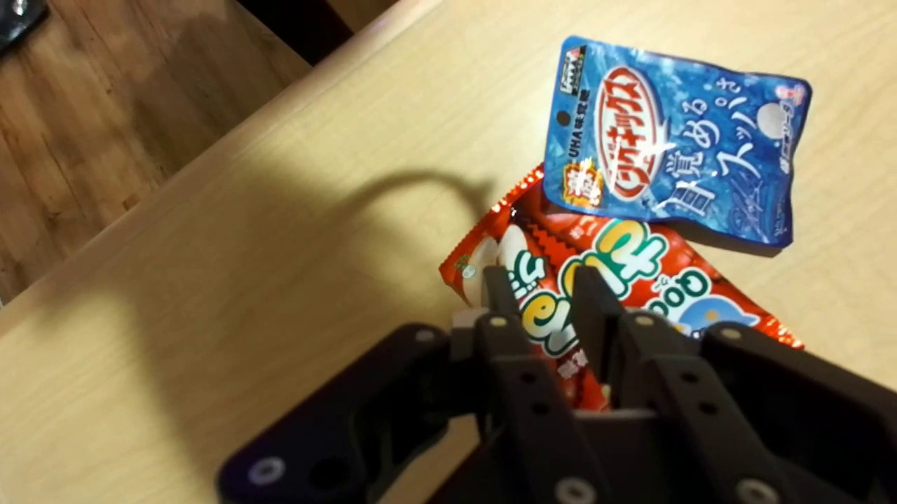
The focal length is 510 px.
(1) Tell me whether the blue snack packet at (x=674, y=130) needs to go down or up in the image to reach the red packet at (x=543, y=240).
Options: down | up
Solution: down
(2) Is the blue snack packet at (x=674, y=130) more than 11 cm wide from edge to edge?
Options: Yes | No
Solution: No
